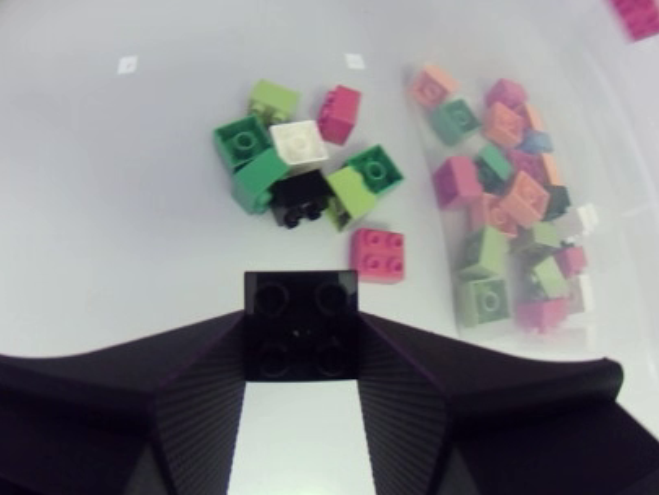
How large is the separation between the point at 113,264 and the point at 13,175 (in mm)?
116

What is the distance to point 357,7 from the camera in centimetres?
32.9

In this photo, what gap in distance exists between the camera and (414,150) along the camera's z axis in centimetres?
29.0

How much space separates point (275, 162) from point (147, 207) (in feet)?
0.298

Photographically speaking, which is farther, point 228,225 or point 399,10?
point 399,10

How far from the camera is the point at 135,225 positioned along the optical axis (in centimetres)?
21.6

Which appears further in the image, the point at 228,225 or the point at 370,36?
the point at 370,36

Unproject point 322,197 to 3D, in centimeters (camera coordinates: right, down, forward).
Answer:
(-0.4, -3.0, 22.2)

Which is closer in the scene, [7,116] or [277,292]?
[277,292]

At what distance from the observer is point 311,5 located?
1.028 feet

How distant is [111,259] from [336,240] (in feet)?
0.490

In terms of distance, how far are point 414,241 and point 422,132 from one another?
9.6cm

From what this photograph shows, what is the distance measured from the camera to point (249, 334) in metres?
0.096

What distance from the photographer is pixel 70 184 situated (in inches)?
8.24

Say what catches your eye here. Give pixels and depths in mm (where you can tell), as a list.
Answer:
- black duplo brick [301, 321]: 97 mm
- single red brick [379, 253]: 234 mm
- container [648, 275]

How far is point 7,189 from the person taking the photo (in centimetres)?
19.3

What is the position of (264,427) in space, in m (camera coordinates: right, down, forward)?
(-0.038, 0.110, 0.205)

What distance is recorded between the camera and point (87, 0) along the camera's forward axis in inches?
9.92
